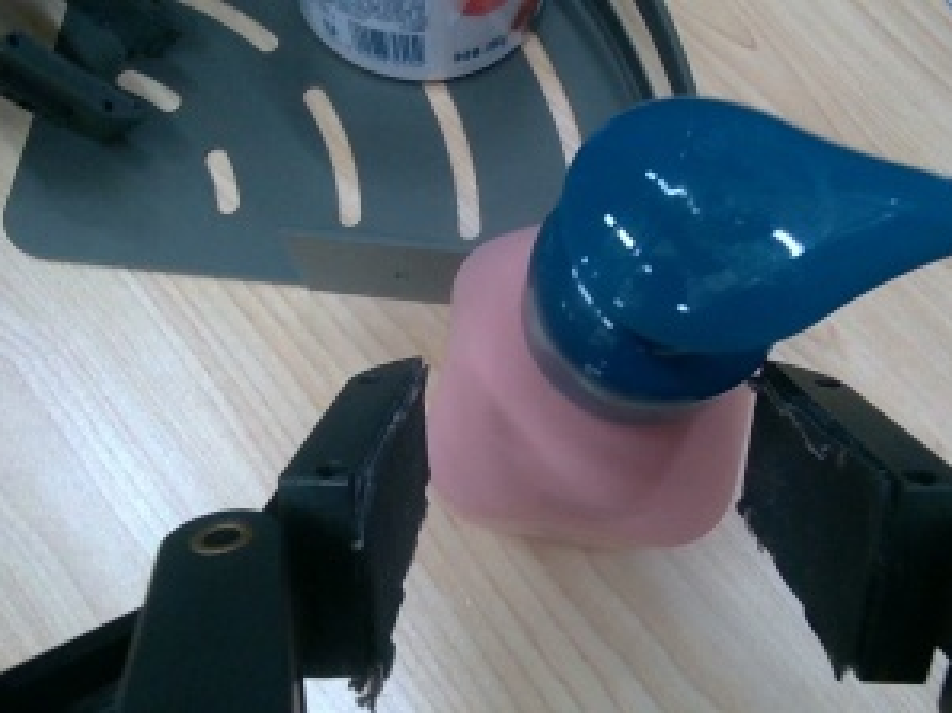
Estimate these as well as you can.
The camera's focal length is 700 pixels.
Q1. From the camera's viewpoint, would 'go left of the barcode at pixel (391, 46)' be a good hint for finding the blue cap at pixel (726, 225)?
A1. No.

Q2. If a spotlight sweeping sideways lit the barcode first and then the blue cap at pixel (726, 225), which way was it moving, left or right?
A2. Right.

